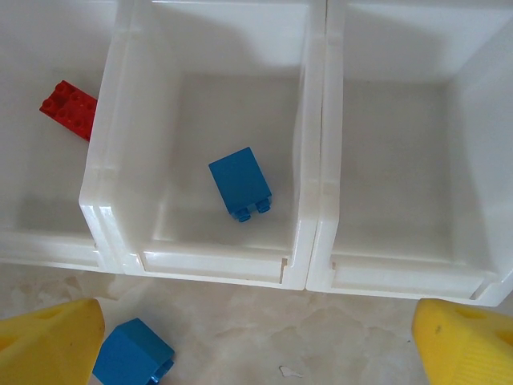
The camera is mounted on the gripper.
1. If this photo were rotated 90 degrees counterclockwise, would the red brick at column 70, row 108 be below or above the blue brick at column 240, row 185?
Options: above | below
below
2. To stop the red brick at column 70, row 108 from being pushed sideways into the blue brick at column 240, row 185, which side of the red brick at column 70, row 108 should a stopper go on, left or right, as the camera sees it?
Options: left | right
right
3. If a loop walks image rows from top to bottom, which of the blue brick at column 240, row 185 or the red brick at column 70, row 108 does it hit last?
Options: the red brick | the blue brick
the blue brick
